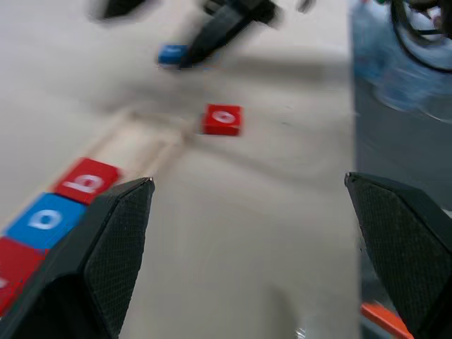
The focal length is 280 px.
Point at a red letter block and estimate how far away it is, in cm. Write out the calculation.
Position in the image: (92, 176)
Edge pixels: (69, 198), (105, 164)
Span in pixels = √((105 - 69)² + (198 - 164)²) = 50 px
Physical span ≈ 3.1 cm
Distance = focal length × physical span / span in pixels = 280 × 3.1 / 50 = 17.4 cm
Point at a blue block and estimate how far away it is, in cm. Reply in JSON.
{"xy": [54, 215], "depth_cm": 15.5}
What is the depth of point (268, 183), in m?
0.19
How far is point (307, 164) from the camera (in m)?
0.21
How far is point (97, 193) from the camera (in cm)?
16.8
